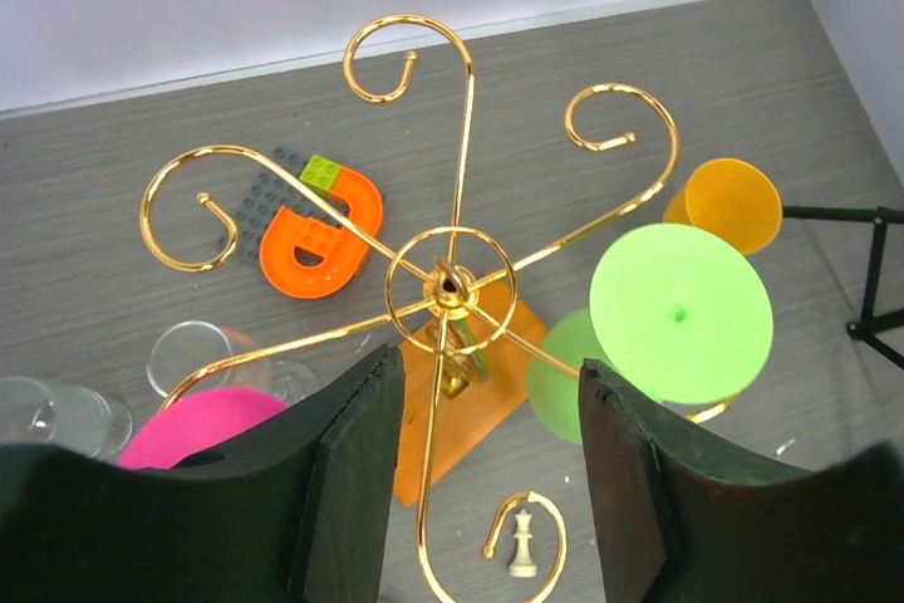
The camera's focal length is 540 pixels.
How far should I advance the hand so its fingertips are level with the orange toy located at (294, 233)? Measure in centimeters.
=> Approx. 31.8 cm.
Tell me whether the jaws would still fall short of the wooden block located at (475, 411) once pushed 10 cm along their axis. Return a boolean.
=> true
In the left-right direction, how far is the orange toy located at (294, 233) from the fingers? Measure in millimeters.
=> Estimate: 203 mm left.
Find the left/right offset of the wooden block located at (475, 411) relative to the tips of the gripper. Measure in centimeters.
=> 2.3 cm left, approximately.
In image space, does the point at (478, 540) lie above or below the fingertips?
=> The point at (478, 540) appears below the fingertips in the image.
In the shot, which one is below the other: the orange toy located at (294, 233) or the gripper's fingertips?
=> In the shot, the gripper's fingertips are below the orange toy located at (294, 233).
